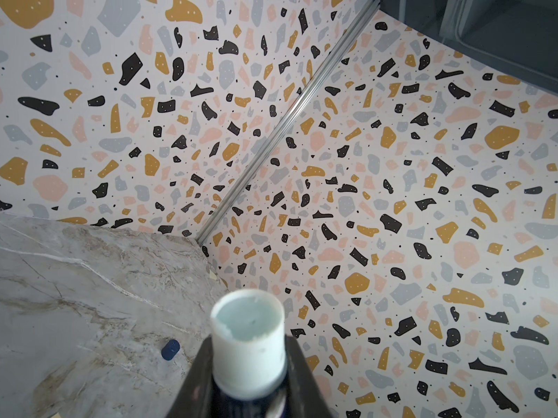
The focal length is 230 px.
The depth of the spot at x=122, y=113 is 46 cm.
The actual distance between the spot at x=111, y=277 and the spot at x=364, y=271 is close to 64 cm.
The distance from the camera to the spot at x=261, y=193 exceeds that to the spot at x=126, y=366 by 50 cm.
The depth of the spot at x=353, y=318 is 67 cm.
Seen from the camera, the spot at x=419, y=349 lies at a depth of 61 cm.
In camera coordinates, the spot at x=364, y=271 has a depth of 69 cm.
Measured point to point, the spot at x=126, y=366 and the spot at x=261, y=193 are 60 cm apart.
